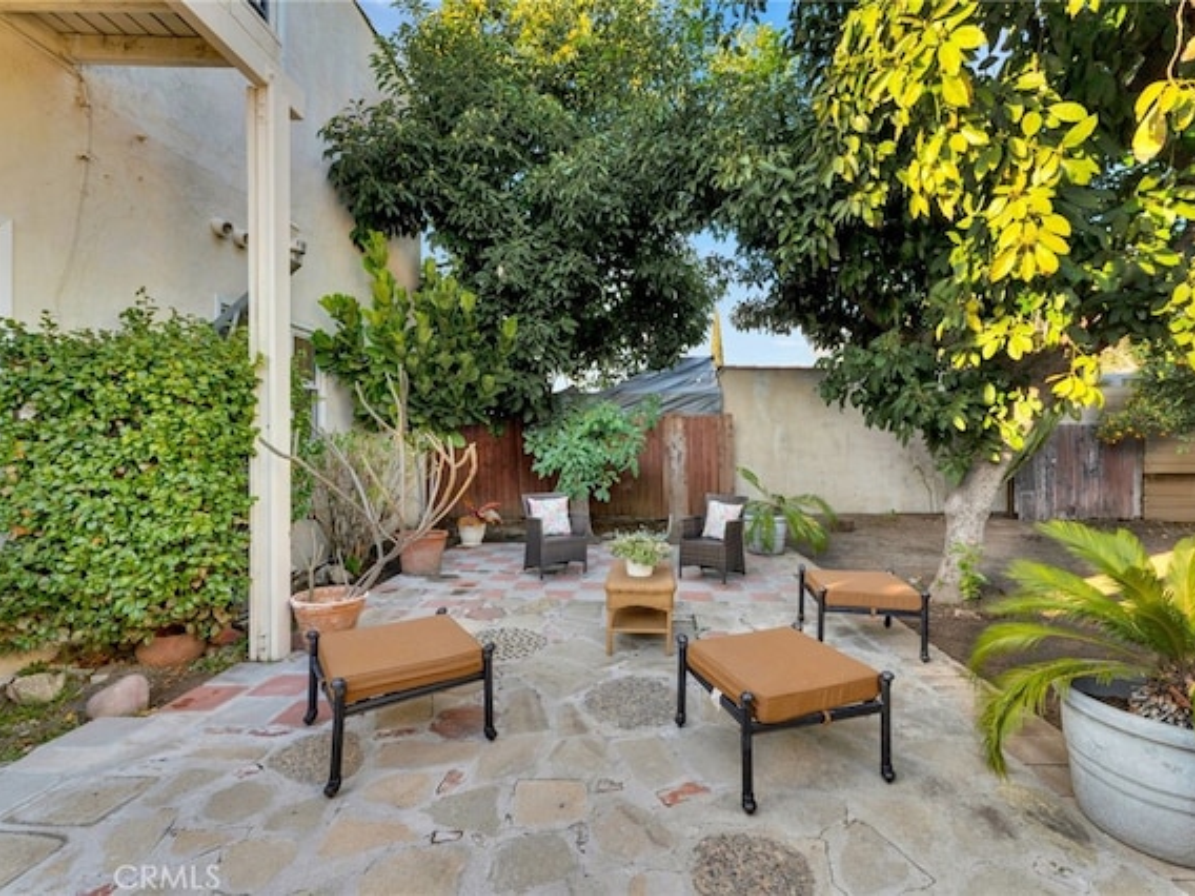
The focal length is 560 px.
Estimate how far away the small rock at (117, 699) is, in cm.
307.8
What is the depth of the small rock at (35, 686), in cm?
319.3
